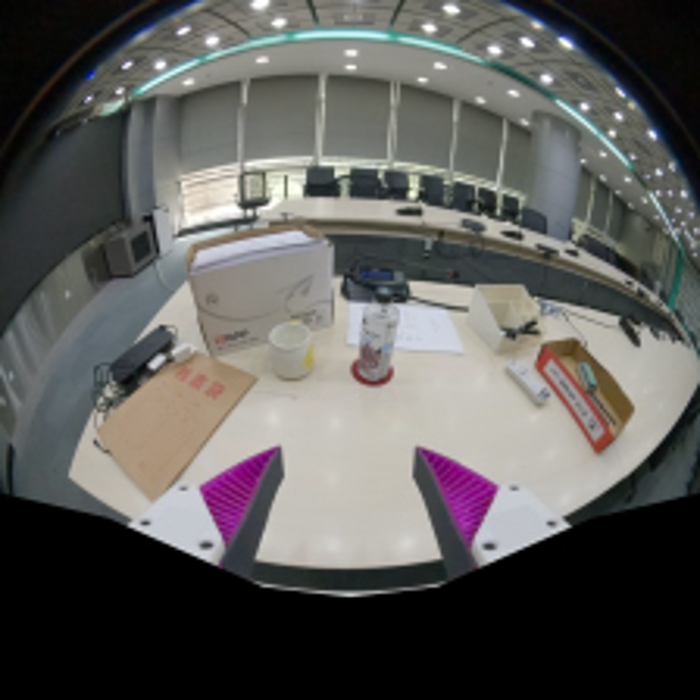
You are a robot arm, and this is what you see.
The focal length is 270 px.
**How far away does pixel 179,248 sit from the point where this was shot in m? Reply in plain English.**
Roughly 3.44 meters from the viewpoint.

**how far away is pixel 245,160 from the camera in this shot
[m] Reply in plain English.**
Maybe 3.77 meters.

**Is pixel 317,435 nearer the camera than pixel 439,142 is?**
yes

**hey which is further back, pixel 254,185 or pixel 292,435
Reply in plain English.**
Looks like pixel 254,185.

